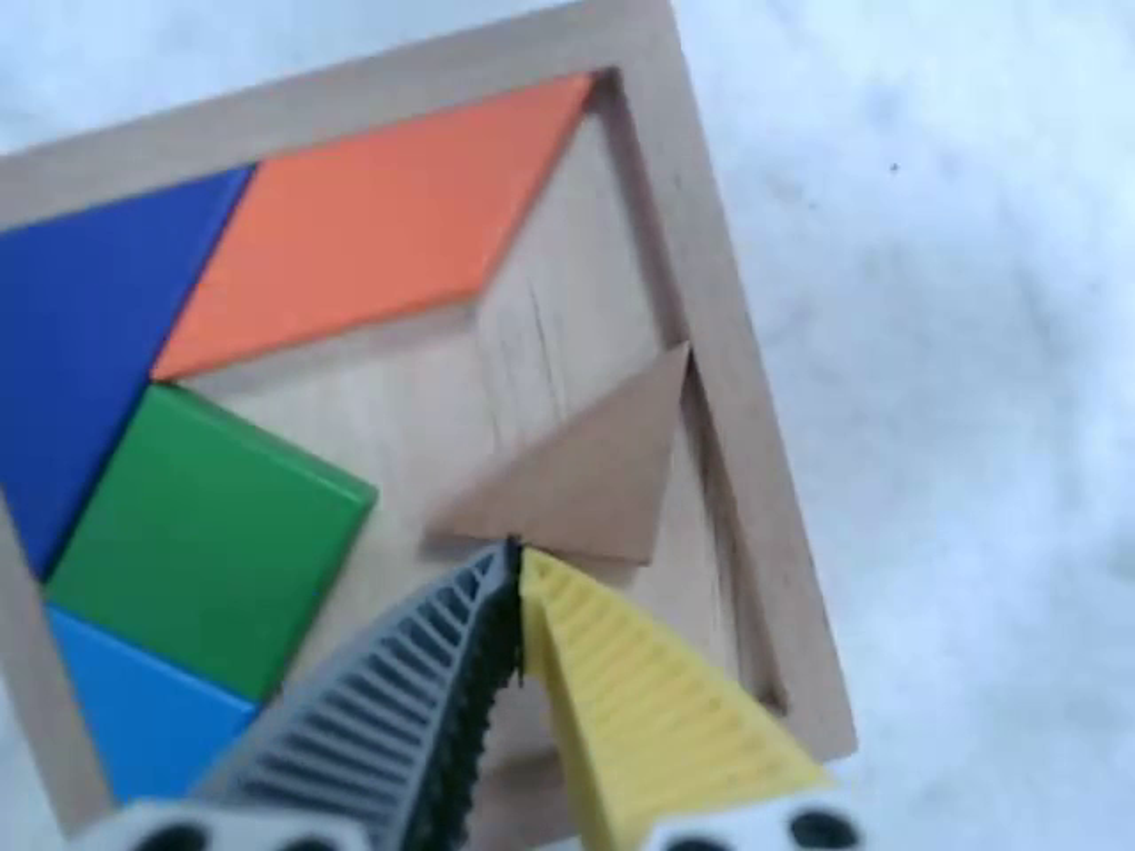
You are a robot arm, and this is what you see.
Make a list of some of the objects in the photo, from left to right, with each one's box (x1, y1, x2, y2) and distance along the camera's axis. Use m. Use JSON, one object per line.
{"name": "dark blue block", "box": [0, 168, 250, 578], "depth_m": 0.117}
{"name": "wooden puzzle tray", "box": [0, 0, 855, 847], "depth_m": 0.127}
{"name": "green square block", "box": [48, 385, 376, 700], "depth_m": 0.121}
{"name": "dark blue block", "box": [48, 606, 255, 803], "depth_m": 0.124}
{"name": "orange parallelogram block", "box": [153, 74, 592, 379], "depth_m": 0.119}
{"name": "brown triangle block", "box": [431, 344, 690, 564], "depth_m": 0.129}

